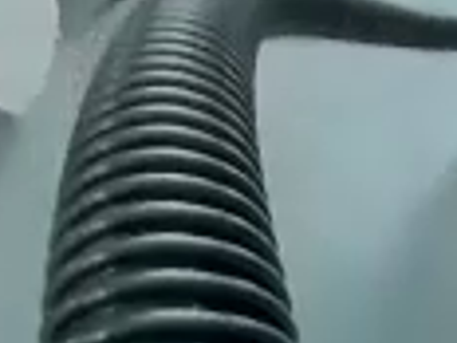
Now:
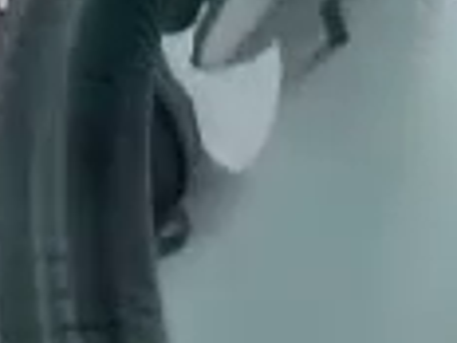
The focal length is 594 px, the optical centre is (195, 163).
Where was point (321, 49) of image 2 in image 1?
[101, 7]
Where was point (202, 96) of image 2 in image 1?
out of view
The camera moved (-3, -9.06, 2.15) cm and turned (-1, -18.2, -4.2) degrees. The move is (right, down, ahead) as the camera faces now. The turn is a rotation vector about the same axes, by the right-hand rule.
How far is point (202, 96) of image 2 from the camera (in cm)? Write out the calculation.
Match in image 1: out of view, so can't triangulate
Depth by eye ≈ 68.0 cm
